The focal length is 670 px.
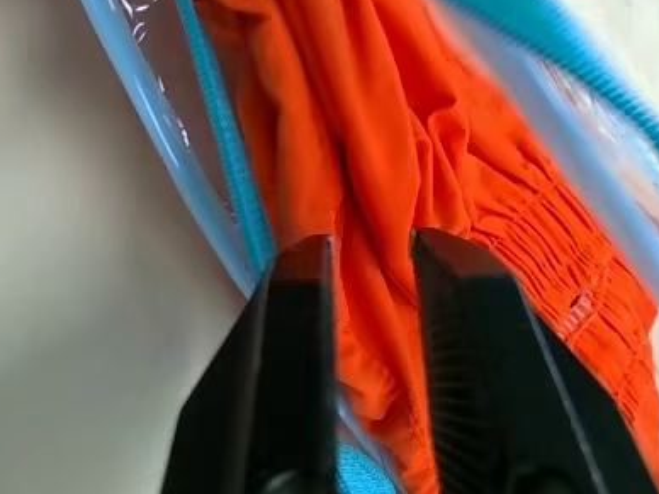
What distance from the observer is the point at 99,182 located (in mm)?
131

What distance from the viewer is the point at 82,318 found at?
121 mm

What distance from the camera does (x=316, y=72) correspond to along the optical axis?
13.6 centimetres

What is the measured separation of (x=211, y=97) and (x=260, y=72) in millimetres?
11

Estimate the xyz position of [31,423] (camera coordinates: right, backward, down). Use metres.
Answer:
(-0.048, -0.110, 0.029)

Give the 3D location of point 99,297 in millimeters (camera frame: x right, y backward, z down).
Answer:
(-42, -124, 9)

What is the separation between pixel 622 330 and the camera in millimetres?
202

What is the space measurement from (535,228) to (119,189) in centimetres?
11.6

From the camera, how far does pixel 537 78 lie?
92 mm

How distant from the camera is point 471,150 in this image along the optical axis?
0.602 feet

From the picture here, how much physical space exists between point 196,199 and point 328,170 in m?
0.027

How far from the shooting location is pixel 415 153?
14.0 centimetres

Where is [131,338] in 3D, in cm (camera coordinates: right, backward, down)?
(-3.6, -12.5, 1.7)

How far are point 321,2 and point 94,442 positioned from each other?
0.094 m

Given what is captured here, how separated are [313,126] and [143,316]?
1.94 inches

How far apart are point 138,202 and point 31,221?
21 millimetres

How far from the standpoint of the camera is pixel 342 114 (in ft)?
0.437

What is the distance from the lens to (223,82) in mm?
135
